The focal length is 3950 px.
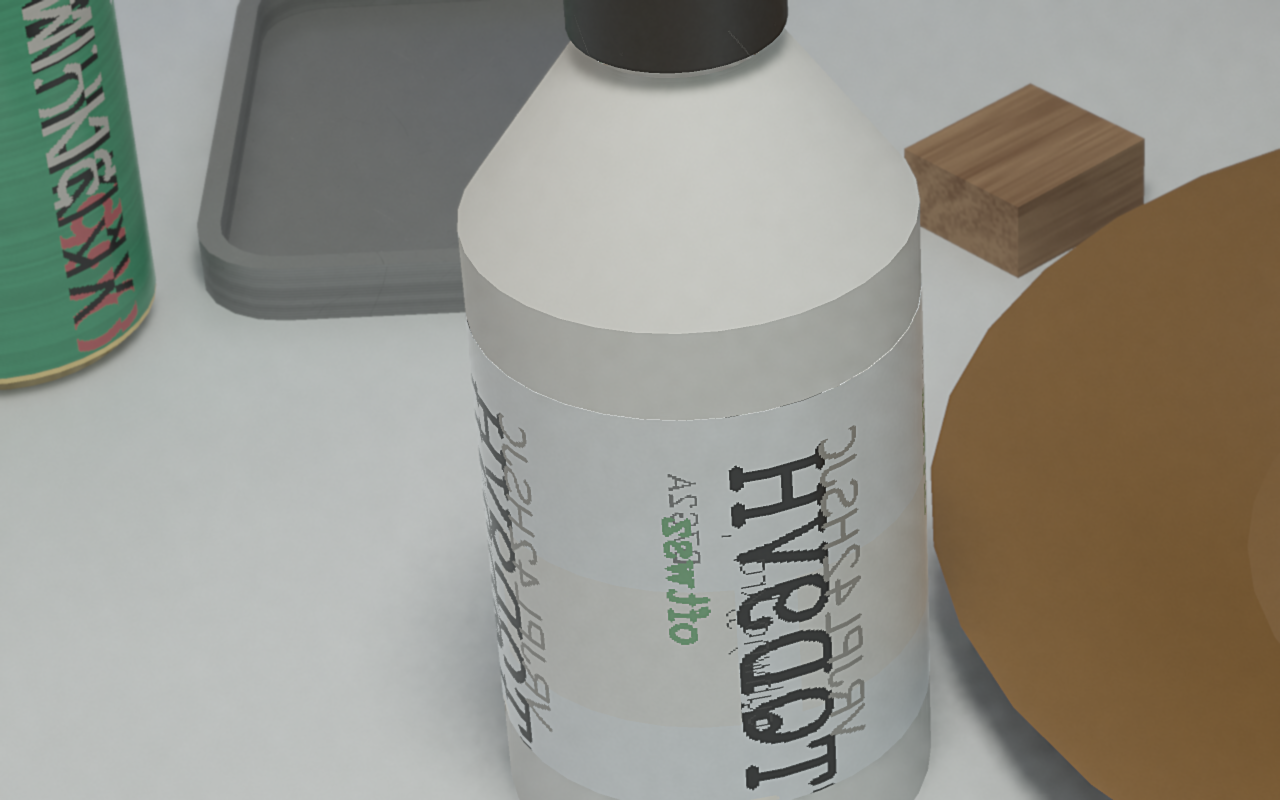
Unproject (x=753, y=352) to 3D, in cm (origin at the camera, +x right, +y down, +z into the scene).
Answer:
(1.5, -0.6, 52.1)

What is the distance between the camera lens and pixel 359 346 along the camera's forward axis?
0.697 metres

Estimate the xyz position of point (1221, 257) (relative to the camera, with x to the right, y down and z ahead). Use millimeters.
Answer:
(100, -25, 679)

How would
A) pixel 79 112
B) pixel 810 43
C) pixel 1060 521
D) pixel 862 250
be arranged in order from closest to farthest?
pixel 862 250
pixel 1060 521
pixel 79 112
pixel 810 43

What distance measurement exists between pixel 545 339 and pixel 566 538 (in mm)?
33

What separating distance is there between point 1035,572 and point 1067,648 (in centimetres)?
2.0

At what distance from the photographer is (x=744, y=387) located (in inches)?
20.64

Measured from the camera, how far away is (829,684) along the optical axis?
0.558 meters

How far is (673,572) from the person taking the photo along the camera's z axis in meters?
0.541

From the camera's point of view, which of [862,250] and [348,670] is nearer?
[862,250]

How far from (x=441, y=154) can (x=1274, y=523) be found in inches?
7.49

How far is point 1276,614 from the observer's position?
61.2 centimetres

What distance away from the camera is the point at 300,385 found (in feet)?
2.256

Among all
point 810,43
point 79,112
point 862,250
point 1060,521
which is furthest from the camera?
point 810,43

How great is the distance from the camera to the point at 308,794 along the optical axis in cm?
59.6

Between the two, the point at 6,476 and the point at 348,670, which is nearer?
the point at 348,670

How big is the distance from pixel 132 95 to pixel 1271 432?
0.247 metres

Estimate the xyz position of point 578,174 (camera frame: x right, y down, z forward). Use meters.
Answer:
(-0.008, -0.030, 0.523)

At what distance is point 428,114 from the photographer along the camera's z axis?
0.756m

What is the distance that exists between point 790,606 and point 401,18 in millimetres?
272

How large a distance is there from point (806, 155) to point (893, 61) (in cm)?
24.8

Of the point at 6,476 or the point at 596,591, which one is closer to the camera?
the point at 596,591

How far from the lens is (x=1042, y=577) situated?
1.990 ft
